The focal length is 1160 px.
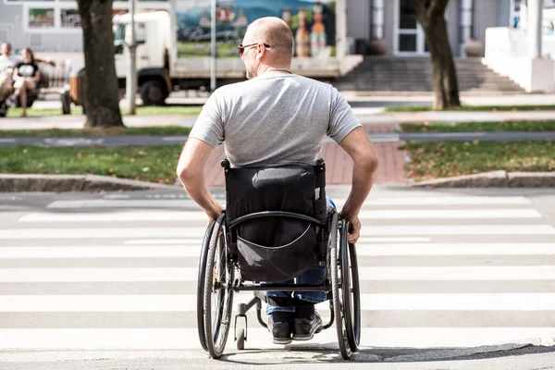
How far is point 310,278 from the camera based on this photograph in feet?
17.9

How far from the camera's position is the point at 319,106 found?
530 cm

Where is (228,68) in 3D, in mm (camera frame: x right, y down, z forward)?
(-1363, -3197, 31859)

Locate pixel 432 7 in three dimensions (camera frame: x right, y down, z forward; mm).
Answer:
(3411, -3900, 25469)

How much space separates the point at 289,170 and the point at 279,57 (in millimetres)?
548

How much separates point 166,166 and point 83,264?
593 cm

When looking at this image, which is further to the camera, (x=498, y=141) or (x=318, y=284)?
(x=498, y=141)

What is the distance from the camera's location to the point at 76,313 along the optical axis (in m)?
7.07

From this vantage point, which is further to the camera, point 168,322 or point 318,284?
point 168,322

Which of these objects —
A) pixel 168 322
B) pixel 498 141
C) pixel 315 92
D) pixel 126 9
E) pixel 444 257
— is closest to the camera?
pixel 315 92

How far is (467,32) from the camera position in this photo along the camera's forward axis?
4219cm

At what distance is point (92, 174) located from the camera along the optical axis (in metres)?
13.9

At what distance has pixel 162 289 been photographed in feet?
25.4

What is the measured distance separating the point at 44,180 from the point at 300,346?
818cm

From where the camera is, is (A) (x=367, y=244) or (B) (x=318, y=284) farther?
(A) (x=367, y=244)

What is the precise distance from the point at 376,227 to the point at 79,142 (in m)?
8.26

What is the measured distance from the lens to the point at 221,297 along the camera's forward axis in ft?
18.6

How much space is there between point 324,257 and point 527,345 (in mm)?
1048

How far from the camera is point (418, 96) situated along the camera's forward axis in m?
33.6

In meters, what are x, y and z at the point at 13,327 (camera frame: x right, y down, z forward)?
(-1.53, 0.83, 6.70)

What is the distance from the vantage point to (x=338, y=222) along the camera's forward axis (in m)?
5.29

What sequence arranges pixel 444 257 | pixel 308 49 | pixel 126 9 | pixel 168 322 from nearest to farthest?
pixel 168 322, pixel 444 257, pixel 308 49, pixel 126 9

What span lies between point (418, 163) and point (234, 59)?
17582 millimetres
